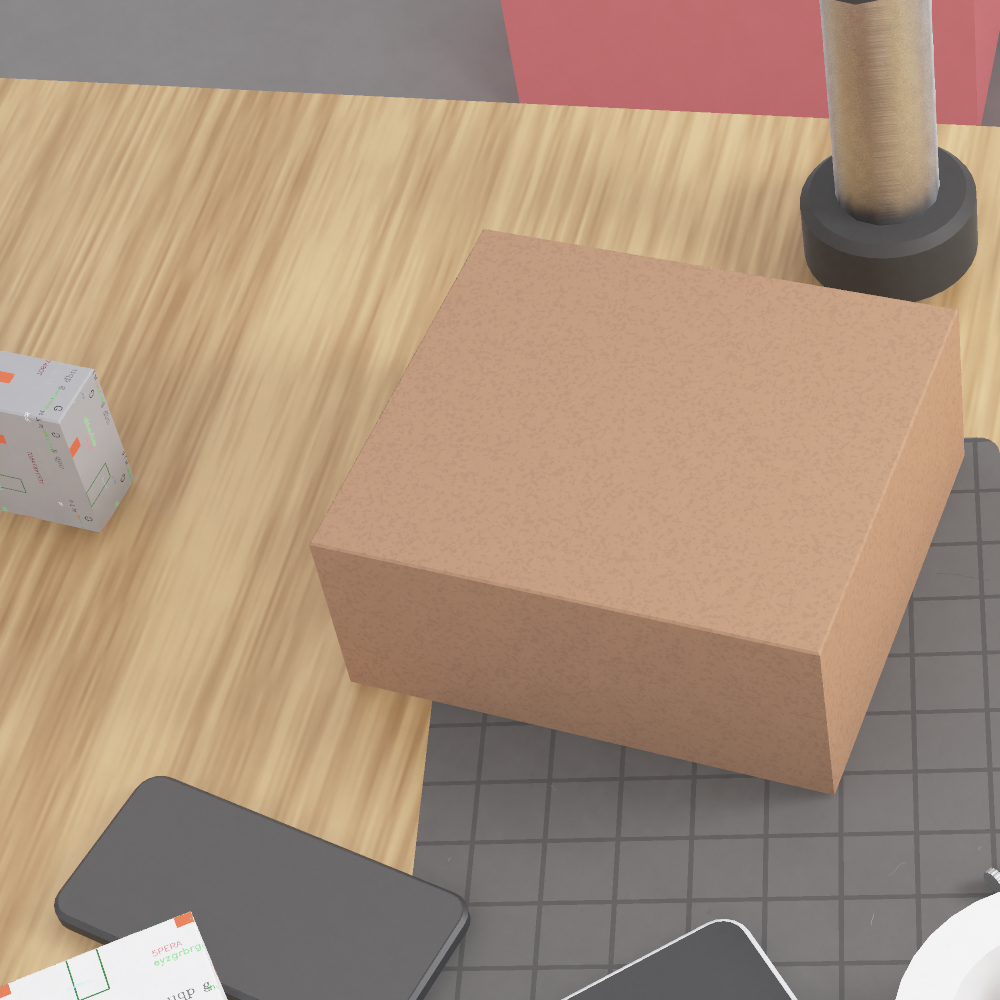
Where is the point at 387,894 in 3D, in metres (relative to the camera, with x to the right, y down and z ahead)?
(-0.040, 0.141, 1.014)

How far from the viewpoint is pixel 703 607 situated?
0.98 metres

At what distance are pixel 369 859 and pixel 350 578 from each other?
4.01 inches

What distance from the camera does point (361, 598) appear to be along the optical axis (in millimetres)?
1044

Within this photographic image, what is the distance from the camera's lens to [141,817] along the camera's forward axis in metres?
1.05

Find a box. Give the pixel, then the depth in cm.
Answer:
(649, 504), 101.8 cm

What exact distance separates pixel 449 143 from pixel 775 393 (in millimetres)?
301

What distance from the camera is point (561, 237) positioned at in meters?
1.24

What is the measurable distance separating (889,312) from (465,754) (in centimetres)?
22.9

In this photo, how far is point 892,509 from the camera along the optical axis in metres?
1.02

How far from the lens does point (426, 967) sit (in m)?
0.99

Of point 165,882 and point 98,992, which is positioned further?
point 165,882

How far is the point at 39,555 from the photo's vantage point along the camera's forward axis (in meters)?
1.16

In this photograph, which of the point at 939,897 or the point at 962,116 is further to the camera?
the point at 962,116

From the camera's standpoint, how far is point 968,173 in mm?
1180

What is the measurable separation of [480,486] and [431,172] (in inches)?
11.14

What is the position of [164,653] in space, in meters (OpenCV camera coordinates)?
(-0.132, 0.060, 1.115)

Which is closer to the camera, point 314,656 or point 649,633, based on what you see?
point 649,633
